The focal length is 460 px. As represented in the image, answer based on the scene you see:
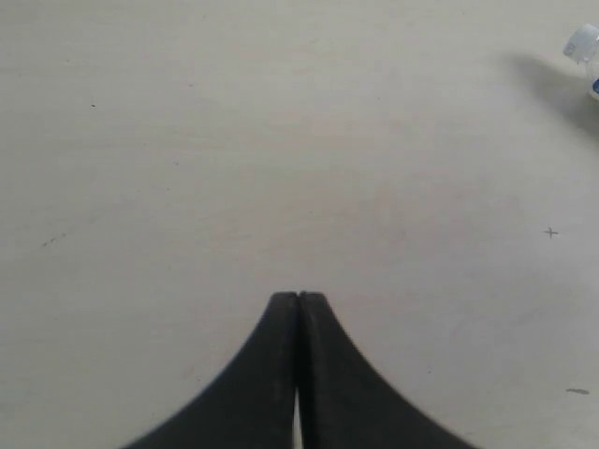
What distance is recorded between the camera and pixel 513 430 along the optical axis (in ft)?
0.794

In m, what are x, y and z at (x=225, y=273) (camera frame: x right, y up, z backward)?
(-0.043, -0.041, -0.271)

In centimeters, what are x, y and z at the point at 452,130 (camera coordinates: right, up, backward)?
(12.3, 5.8, -36.8)

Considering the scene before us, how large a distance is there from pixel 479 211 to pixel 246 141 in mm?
172

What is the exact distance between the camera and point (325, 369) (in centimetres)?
8.0

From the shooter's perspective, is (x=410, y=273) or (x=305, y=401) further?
(x=410, y=273)

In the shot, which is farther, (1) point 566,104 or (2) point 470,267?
(1) point 566,104

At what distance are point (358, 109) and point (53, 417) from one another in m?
0.282

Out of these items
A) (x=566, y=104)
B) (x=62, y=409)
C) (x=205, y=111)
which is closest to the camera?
(x=62, y=409)

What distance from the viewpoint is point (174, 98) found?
1.139 feet

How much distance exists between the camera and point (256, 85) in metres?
0.368

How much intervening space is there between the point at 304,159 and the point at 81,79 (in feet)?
0.578

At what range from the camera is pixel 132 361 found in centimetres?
23.6

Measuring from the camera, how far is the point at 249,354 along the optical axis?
84 mm

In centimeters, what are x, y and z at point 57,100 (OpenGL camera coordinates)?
(-17.1, 7.3, -33.0)

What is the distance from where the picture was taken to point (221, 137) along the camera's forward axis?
331mm

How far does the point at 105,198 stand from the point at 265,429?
0.257 metres

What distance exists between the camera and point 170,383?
0.232 metres

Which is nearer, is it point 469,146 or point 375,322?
point 375,322

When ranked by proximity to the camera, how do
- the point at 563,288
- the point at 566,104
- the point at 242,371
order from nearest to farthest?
1. the point at 242,371
2. the point at 563,288
3. the point at 566,104

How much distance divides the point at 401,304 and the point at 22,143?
10.34 inches

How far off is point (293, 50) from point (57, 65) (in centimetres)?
18.6

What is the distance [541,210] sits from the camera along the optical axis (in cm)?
33.2
